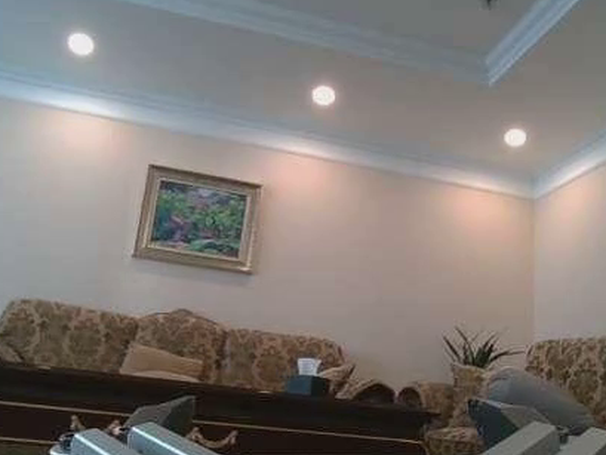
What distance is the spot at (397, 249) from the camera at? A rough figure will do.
approximately 434 centimeters
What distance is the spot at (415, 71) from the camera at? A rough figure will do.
approximately 365 centimeters
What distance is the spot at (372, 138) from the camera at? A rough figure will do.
approximately 451 centimeters
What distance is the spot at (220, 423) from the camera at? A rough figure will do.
approximately 164 centimeters
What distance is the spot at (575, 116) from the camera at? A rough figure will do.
approximately 396 centimeters
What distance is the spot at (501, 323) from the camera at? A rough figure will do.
approximately 436 centimeters
